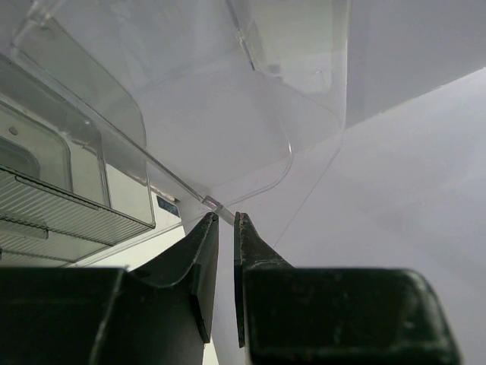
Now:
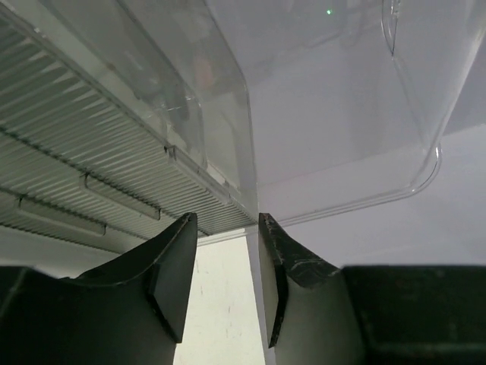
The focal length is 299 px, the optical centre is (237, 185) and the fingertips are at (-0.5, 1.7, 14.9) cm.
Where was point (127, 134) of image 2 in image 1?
out of view
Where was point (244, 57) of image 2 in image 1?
[130, 82]
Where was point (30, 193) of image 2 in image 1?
out of view
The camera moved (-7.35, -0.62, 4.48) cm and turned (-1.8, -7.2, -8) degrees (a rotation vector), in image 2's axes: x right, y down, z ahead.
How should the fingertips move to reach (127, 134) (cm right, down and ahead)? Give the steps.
Same point in image 1: out of view, so can't triangulate
Estimated depth: about 13.6 cm
Right of the camera = (x - centre x) * depth / focal length = (127 - 237) * 13.6 / 299 = -5.0 cm
Down from the camera = (y - centre y) * depth / focal length = (134 - 185) * 13.6 / 299 = -2.3 cm
Offset = (right, down, depth) - fingertips = (-5.0, -2.3, 13.6) - (-0.5, 1.7, 14.9) = (-4.5, -4.0, -1.3) cm
Between the fingers? no
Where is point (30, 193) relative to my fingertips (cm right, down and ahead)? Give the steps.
Same point in image 1: out of view, so can't triangulate
Estimated depth: about 17.0 cm
Right of the camera = (x - centre x) * depth / focal length = (30 - 237) * 17.0 / 299 = -11.8 cm
Down from the camera = (y - centre y) * depth / focal length = (193 - 185) * 17.0 / 299 = 0.5 cm
Offset = (right, down, depth) - fingertips = (-11.8, 0.5, 17.0) - (-0.5, 1.7, 14.9) = (-11.3, -1.2, 2.1) cm
Between the fingers? no
